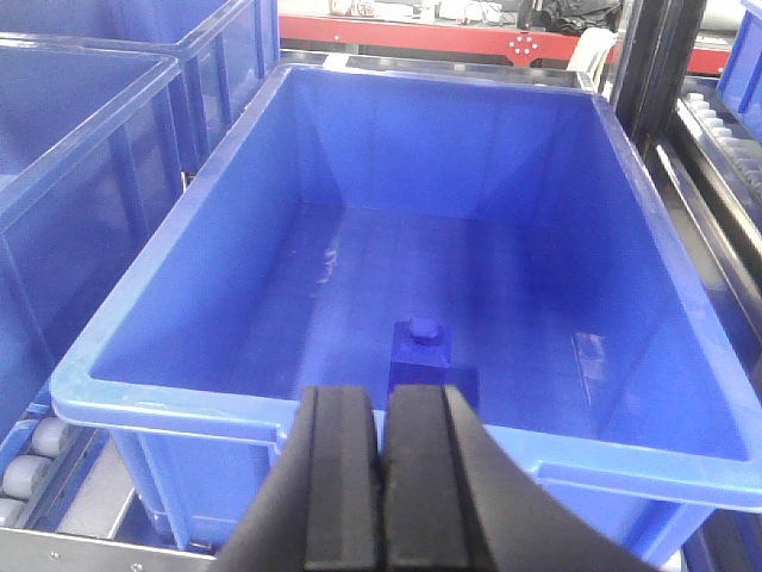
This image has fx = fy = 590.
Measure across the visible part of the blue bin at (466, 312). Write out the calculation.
Actual size ≈ 35.3 cm
Edge pixels: (107, 300), (717, 322)
Size in the image = √((717 − 107)² + (322 − 300)²) = 610 px
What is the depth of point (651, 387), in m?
0.391
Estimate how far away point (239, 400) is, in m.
0.284
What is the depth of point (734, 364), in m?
0.320
